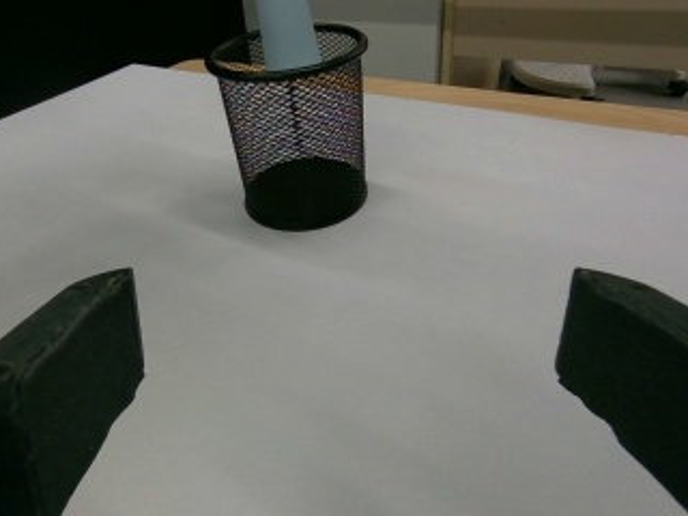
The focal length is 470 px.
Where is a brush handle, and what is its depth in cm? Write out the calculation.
Pixel: (284, 31)
Opposite edges: (260, 37), (313, 28)
Apparent size = √((313 - 260)² + (37 - 28)²) = 54 px
True size ≈ 3.1 cm
Depth = focal length · true size / apparent size = 470 · 3.1 / 54 = 27.0 cm
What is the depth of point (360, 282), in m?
0.246
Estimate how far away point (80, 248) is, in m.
0.302
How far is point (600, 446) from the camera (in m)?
0.164
